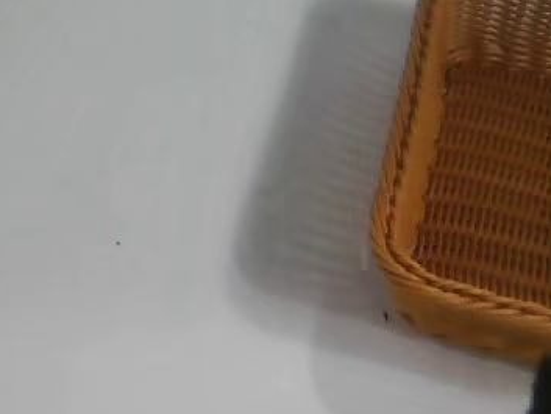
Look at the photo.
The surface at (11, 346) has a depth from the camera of 44 cm.
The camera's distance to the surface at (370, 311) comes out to 48 cm.
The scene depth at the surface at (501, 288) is 48 cm.
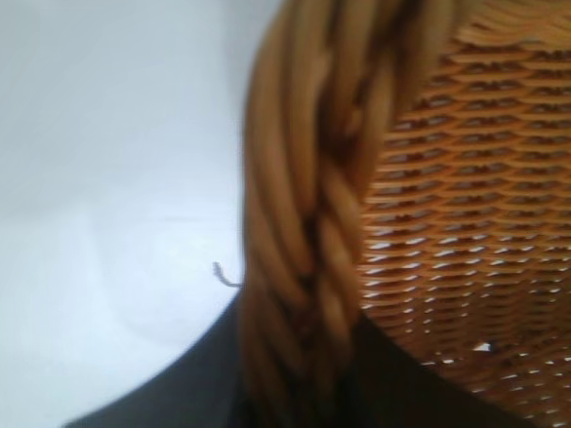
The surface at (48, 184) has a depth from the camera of 20 cm.
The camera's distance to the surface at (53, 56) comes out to 18 cm.
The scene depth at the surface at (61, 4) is 17 cm.
